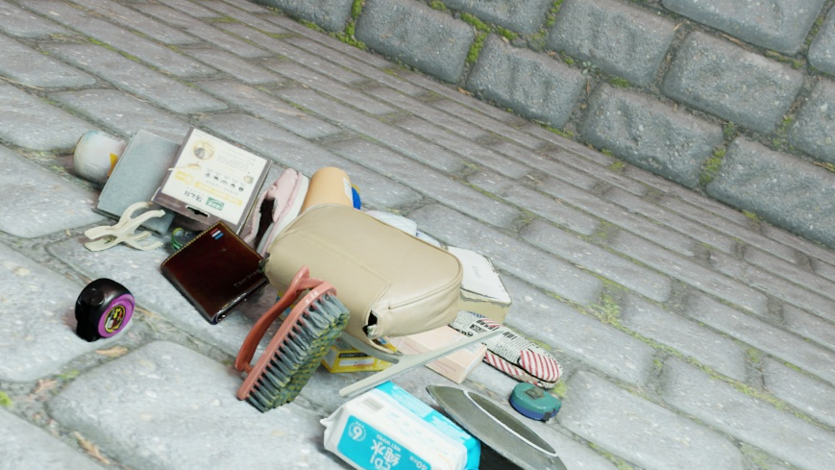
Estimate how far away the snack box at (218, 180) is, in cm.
111.2
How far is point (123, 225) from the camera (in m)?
1.042
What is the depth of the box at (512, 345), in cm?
113.5
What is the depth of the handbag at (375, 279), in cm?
92.2
